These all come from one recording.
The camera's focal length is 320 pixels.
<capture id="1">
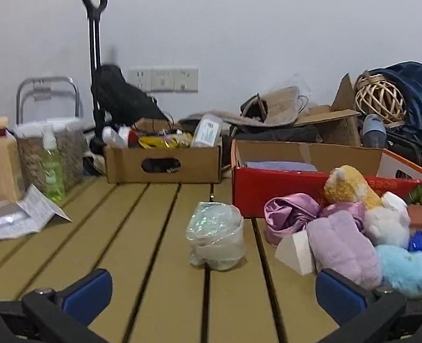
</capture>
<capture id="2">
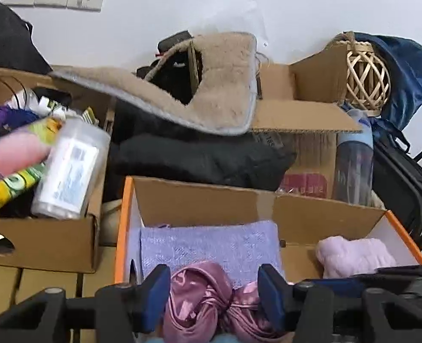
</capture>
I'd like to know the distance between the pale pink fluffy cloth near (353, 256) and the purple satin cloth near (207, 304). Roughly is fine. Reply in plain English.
The actual distance between the pale pink fluffy cloth near (353, 256) and the purple satin cloth near (207, 304) is close to 198 millimetres.

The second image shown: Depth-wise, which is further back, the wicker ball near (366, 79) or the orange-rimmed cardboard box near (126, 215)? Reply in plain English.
Between the wicker ball near (366, 79) and the orange-rimmed cardboard box near (126, 215), the more distant from the lens is the wicker ball.

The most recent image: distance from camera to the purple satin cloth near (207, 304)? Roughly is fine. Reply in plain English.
From where the picture was taken, the purple satin cloth near (207, 304) is about 204 millimetres away.

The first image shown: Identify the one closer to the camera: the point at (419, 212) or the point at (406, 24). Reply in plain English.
Weighing the point at (419, 212) against the point at (406, 24) for camera distance, the nearer is the point at (419, 212).

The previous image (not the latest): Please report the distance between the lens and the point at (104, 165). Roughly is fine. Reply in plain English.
The scene depth at the point at (104, 165) is 634 millimetres.

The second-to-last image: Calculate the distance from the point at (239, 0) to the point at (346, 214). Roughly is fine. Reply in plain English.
Taking depth into account, the point at (239, 0) and the point at (346, 214) are 994 millimetres apart.

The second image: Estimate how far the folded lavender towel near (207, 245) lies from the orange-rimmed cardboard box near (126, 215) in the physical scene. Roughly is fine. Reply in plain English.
The segment joining the orange-rimmed cardboard box near (126, 215) and the folded lavender towel near (207, 245) has a length of 84 millimetres.

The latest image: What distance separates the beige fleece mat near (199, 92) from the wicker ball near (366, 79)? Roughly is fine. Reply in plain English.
Measured in 3D, the distance from the beige fleece mat near (199, 92) to the wicker ball near (366, 79) is 499 millimetres.

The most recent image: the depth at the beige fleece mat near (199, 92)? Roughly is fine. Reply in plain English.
From the lens, the beige fleece mat near (199, 92) is about 464 millimetres away.

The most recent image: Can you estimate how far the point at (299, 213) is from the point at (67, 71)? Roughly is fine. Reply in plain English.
The real-world distance between the point at (67, 71) and the point at (299, 213) is approximately 365 millimetres.

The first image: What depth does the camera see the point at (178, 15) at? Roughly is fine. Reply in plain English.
The scene depth at the point at (178, 15) is 1066 millimetres.

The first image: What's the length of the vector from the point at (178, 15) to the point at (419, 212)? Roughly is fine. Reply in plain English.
As the crow flies, the point at (178, 15) to the point at (419, 212) is 1019 millimetres.

